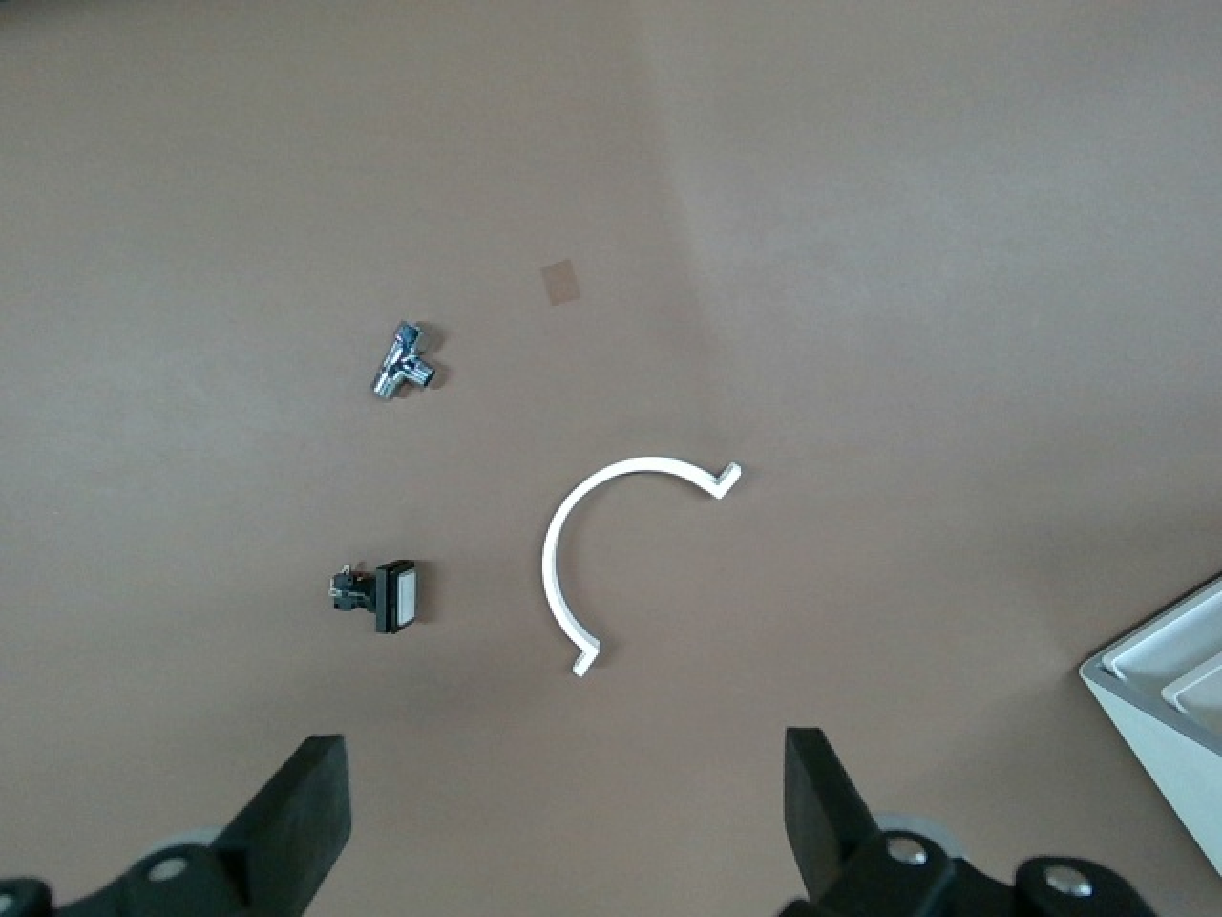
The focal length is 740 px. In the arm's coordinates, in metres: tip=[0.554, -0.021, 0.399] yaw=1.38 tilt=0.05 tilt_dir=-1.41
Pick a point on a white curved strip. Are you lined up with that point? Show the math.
White curved strip: pixel (718, 486)
Spot straight below the gripper: (626, 493)
Error right in the picture ≈ 0.069 m
Error up in the picture ≈ 0.007 m
Picture right, in the arm's axes = (cos(yaw), sin(yaw)) = (cos(1.38), sin(1.38)) = (0.190, 0.982)
Picture up, in the arm's axes = (-sin(yaw), cos(yaw)) = (-0.982, 0.190)
Move = error right * picture right + error up * picture up = 0.069 * (0.190, 0.982) + 0.007 * (-0.982, 0.190) = (0.006, 0.069) m
Goal = tip + move = (0.554, -0.021) + (0.006, 0.069) = (0.560, 0.048) m
Length of the move = sqrt(0.006^2 + 0.069^2) = 0.069 m
Lined up (within 0.02 m)? 0.069 >= 0.02, so no
